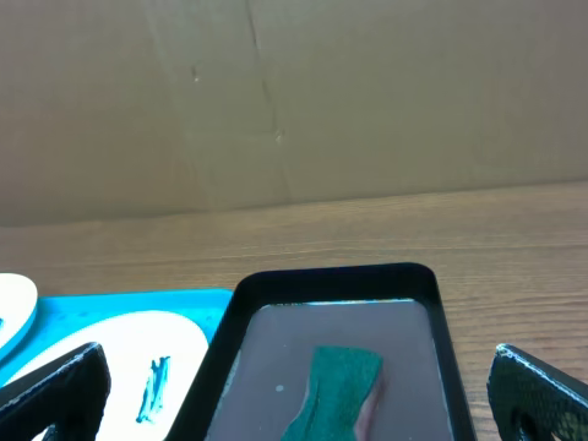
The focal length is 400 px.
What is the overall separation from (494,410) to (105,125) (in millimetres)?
704

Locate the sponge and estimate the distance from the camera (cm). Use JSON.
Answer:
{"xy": [337, 386], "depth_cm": 27.5}

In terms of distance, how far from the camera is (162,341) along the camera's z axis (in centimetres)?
38.4

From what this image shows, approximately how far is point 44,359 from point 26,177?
0.53 metres

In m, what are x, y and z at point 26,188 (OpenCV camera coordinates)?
(-0.525, -0.064, 0.777)

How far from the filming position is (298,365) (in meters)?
0.34

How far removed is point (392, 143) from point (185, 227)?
353 millimetres

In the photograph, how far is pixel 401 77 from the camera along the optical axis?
535 millimetres

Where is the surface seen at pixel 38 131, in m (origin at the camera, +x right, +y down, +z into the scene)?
(-0.453, -0.158, 0.703)

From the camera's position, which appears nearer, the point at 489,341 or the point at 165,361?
the point at 489,341

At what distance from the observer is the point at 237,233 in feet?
1.96

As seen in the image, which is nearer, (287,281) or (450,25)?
(287,281)

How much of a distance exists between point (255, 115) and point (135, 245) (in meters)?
0.28

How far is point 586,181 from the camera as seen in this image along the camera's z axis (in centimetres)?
54.6

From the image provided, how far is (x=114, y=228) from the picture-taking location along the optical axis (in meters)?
0.70

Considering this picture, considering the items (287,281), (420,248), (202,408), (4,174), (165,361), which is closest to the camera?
(202,408)

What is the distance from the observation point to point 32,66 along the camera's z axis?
0.64m

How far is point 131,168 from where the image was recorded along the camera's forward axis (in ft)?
2.28
